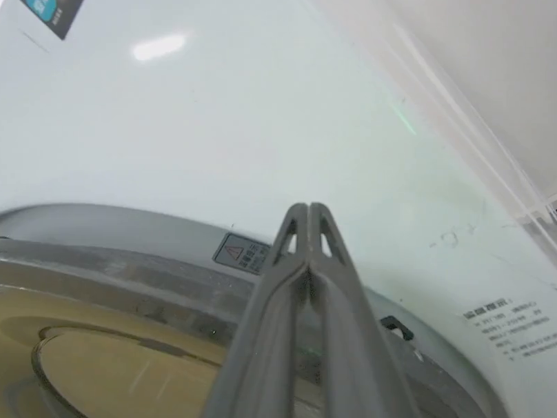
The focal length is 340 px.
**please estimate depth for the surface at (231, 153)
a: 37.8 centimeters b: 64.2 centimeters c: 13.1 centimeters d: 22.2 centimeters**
c: 13.1 centimeters

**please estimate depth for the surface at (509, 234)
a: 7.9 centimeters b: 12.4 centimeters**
b: 12.4 centimeters

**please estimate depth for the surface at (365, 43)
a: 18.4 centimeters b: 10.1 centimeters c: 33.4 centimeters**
b: 10.1 centimeters

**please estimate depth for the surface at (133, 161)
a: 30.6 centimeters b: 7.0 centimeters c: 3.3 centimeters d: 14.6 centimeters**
d: 14.6 centimeters

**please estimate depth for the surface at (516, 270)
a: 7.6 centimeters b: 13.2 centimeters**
b: 13.2 centimeters

